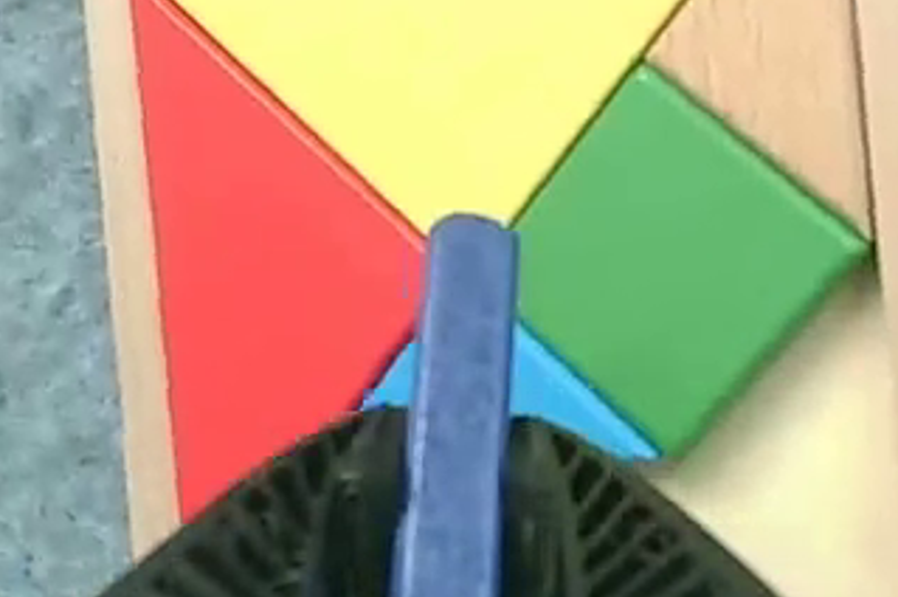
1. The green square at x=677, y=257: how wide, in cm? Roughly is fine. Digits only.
3
